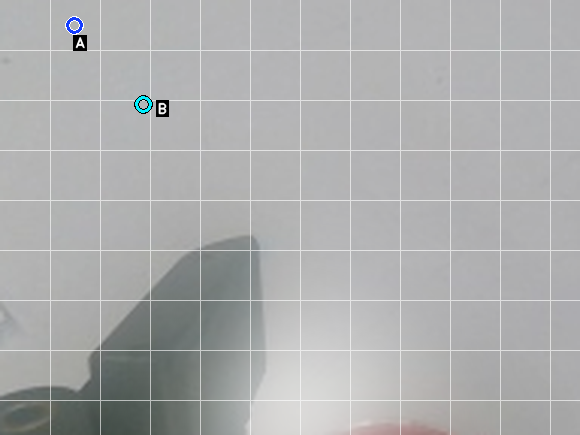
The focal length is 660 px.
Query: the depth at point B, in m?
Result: 0.265m
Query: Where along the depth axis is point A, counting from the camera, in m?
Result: 0.290m
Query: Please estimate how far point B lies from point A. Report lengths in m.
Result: 0.053m
